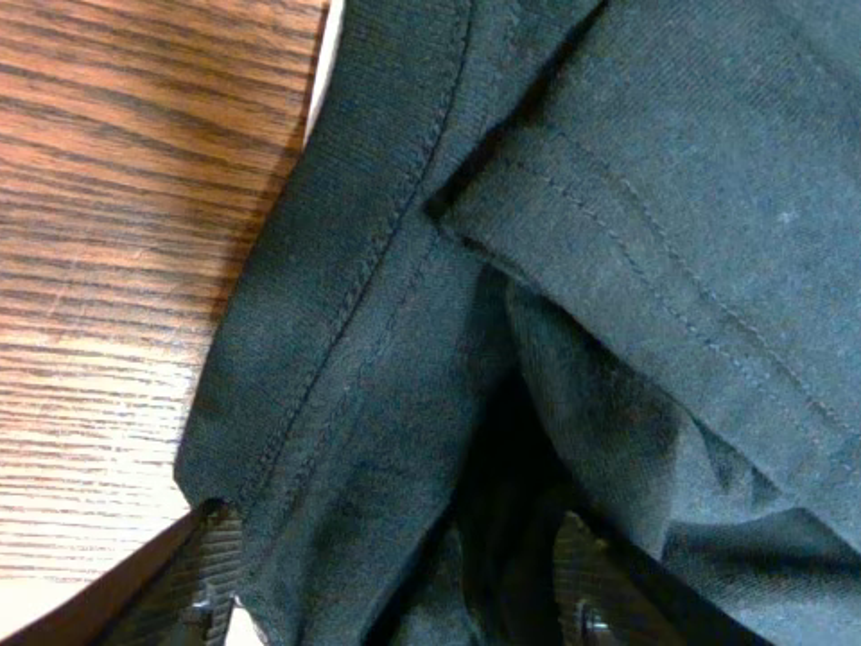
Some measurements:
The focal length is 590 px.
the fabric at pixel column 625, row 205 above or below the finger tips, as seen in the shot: above
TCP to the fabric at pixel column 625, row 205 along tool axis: 2.4 cm
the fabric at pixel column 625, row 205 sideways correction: right by 3.7 cm
